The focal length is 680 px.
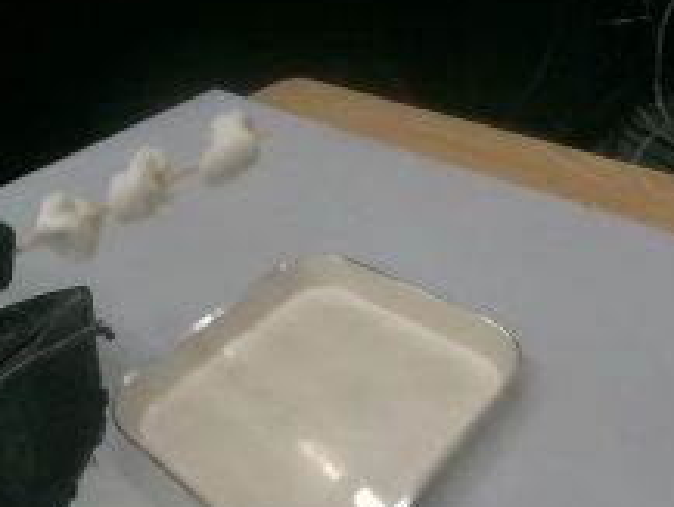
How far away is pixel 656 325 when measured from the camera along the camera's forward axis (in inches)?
12.81

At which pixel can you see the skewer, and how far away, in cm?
(147, 181), 23.1 cm

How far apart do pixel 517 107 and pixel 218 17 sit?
2.386 feet

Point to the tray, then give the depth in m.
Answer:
(470, 371), 0.316 m

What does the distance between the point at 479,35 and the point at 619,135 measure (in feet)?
1.51

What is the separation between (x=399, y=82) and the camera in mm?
1667

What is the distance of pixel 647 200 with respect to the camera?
44.9 centimetres

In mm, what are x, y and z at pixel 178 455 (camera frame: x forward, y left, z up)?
(302, 71, -91)

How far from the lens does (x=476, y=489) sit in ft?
0.87

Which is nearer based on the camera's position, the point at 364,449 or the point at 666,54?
the point at 364,449

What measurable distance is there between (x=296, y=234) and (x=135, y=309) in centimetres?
11.0

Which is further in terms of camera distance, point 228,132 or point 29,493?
point 228,132

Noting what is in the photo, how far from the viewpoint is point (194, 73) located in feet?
4.41

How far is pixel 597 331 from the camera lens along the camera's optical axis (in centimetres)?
32.8

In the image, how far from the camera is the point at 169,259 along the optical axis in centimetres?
43.5

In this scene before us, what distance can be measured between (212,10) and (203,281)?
1057 mm

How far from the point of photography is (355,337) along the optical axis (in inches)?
13.73

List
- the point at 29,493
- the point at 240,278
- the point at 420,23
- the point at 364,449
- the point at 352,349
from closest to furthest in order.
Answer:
the point at 29,493, the point at 364,449, the point at 352,349, the point at 240,278, the point at 420,23

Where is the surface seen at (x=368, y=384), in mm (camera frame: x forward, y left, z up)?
(321, -15, -62)
